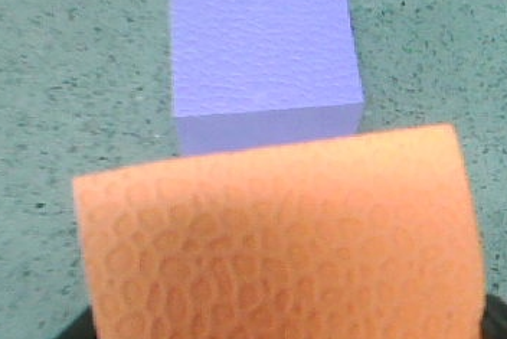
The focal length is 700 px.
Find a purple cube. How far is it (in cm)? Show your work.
Position in the image: (261, 33)
Opposite edges: (171, 63), (353, 42)
Size in pixels = sqrt((353 - 171)^2 + (63 - 42)^2) = 183 px
True size: about 5.9 cm
Distance from the camera = focal length * true size / size in pixels = 700 * 5.9 / 183 = 22.6 cm
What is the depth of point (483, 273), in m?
0.106
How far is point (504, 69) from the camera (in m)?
0.302
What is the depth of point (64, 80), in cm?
29.2
